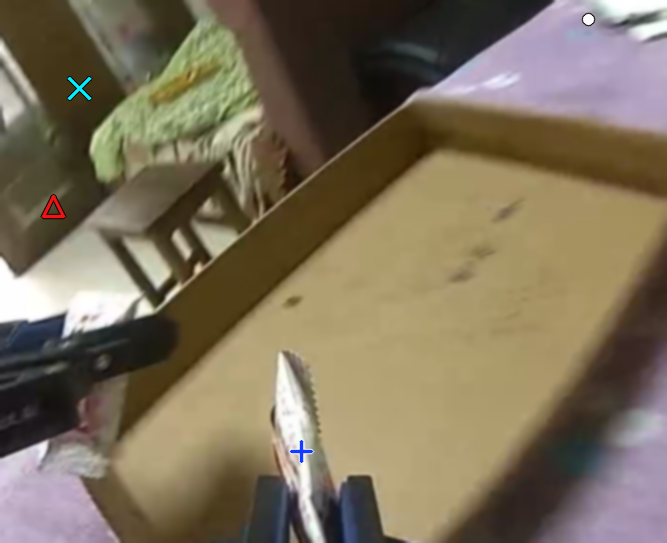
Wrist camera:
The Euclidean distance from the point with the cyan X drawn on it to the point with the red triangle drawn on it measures 0.65 meters.
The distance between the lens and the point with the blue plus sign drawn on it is 0.12 meters.
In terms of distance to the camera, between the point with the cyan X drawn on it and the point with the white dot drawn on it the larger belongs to the point with the cyan X drawn on it.
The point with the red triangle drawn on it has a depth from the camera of 2.91 meters.
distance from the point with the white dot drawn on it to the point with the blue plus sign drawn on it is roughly 0.53 meters
